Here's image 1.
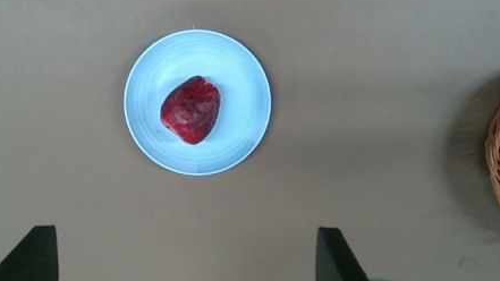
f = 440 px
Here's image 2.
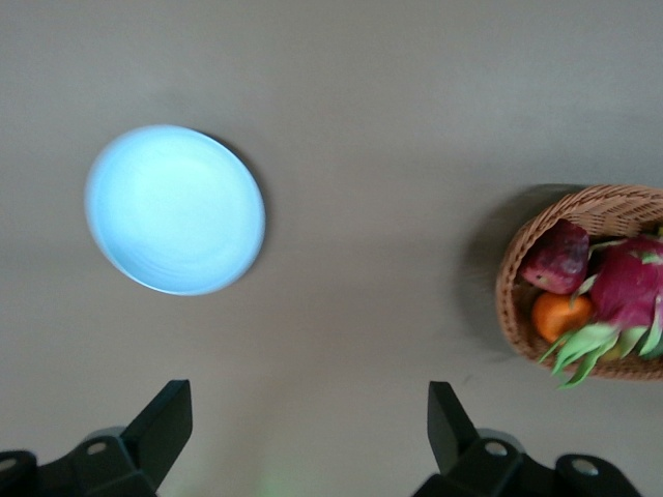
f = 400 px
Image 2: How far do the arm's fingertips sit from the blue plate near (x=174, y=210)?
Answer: 38.1 cm.
